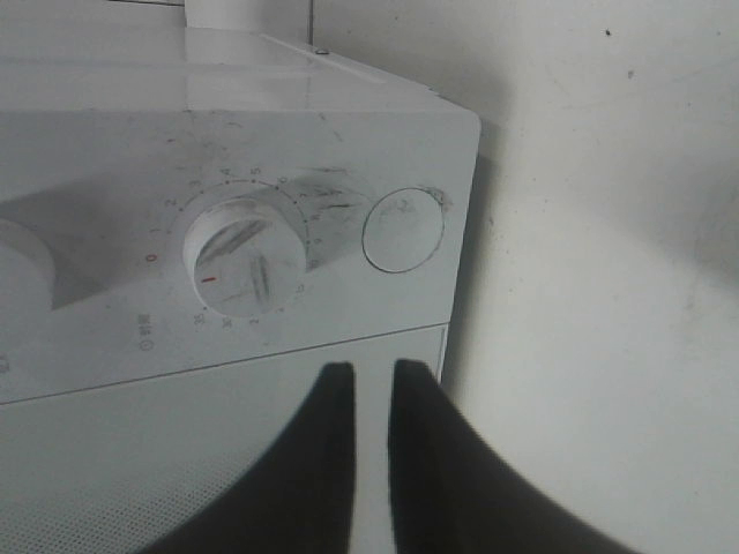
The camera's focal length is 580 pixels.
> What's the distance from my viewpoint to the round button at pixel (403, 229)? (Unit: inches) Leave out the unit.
8.7
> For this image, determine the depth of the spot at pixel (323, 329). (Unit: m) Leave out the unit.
0.225
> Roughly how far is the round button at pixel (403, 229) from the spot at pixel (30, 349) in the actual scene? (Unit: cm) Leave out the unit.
13.1
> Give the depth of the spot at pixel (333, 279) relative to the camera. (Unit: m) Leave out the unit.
0.217
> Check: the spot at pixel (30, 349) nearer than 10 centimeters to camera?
no
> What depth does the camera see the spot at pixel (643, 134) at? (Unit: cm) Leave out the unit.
17.5
